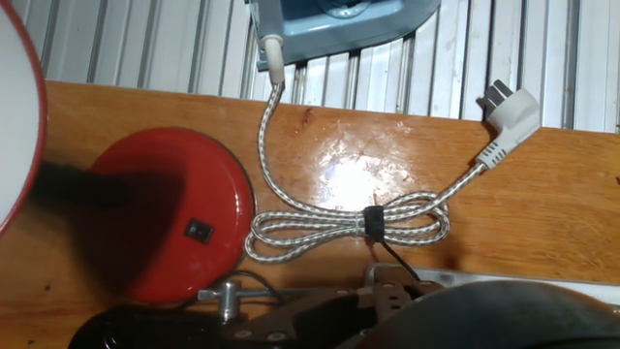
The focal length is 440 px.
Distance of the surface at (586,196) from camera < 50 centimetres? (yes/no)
yes

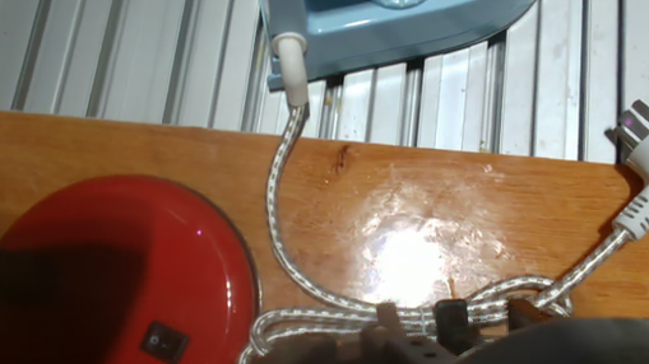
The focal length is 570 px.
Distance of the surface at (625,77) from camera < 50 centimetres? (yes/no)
yes

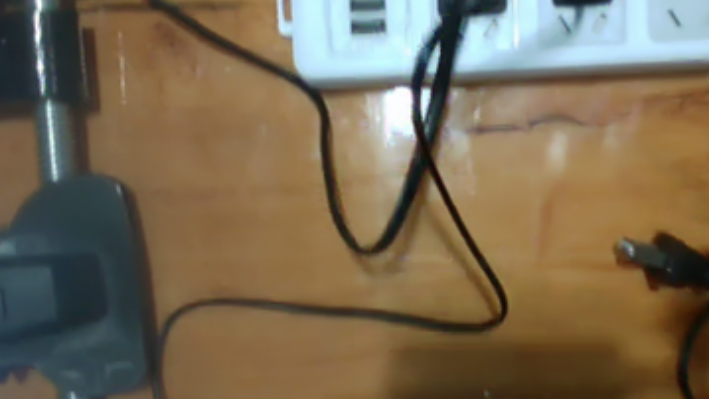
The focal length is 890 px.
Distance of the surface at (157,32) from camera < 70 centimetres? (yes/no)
yes

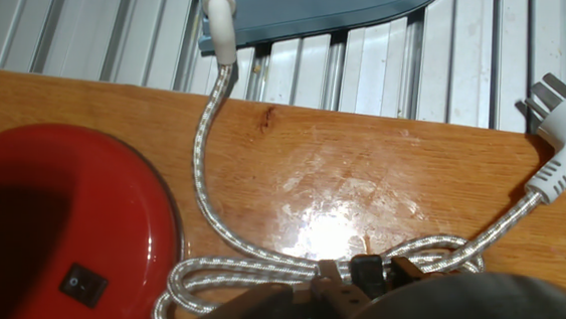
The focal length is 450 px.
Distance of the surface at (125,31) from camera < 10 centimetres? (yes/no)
no

